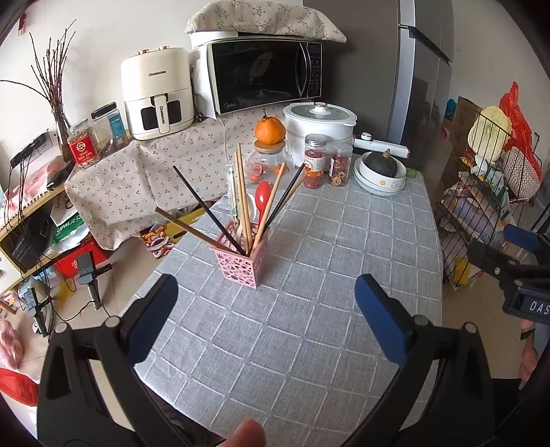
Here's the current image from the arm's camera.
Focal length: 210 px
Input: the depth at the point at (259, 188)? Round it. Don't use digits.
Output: Thirty-two centimetres
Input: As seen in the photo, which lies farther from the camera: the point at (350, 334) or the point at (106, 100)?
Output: The point at (106, 100)
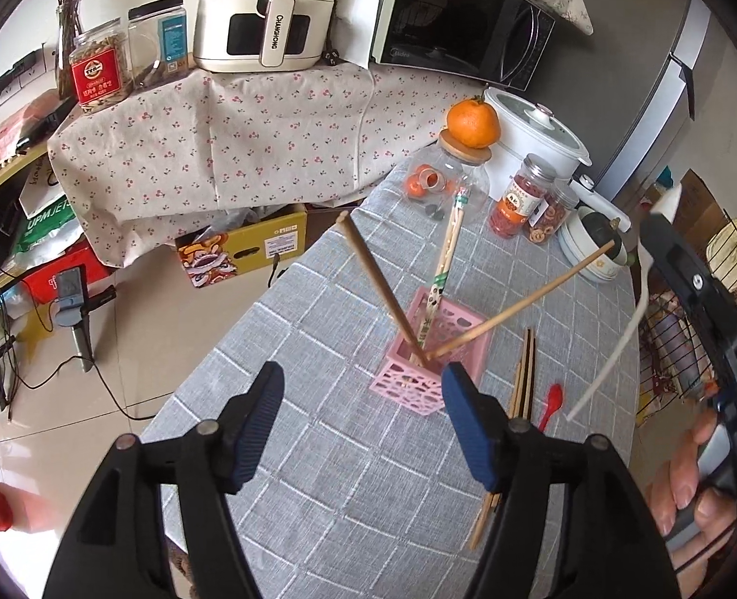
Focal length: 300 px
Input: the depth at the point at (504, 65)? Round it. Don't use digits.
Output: Forty-seven centimetres
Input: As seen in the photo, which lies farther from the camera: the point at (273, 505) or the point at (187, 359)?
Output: The point at (187, 359)
